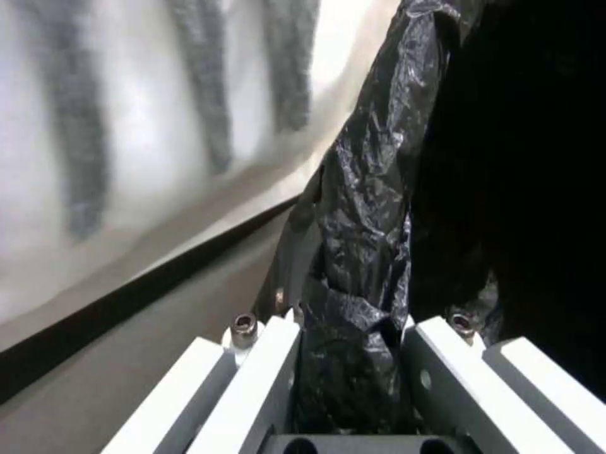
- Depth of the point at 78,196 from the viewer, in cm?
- 12 cm.
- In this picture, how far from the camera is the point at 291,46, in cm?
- 18 cm.
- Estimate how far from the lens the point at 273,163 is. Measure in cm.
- 21 cm.
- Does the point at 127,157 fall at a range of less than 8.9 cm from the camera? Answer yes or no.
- No.
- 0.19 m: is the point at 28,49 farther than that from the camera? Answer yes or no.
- No.
